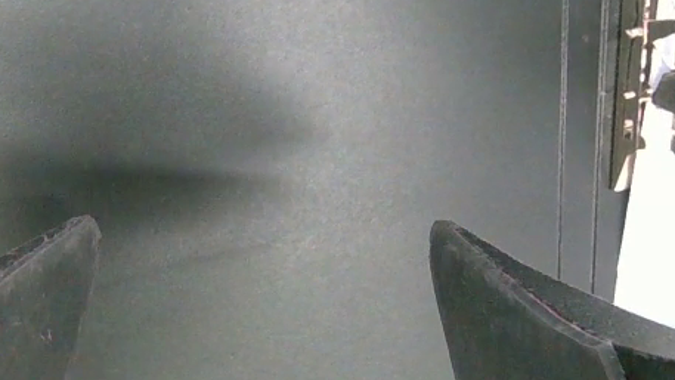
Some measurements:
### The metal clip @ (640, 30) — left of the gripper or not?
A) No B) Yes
A

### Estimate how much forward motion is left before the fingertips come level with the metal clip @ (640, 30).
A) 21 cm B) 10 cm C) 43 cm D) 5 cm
B

